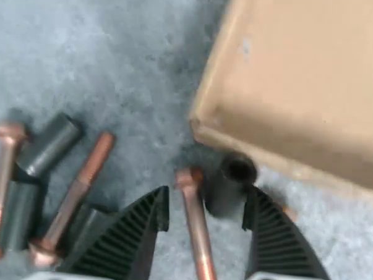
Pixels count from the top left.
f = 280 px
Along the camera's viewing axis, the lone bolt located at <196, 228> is 5.6 in out.
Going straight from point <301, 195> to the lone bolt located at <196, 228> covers 2.3 in.
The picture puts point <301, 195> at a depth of 5.8 in.
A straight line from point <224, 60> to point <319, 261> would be 3.2 in long.
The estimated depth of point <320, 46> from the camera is 6.2 in.
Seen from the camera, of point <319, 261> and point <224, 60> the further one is point <224, 60>.
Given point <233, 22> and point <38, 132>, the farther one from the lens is point <38, 132>.
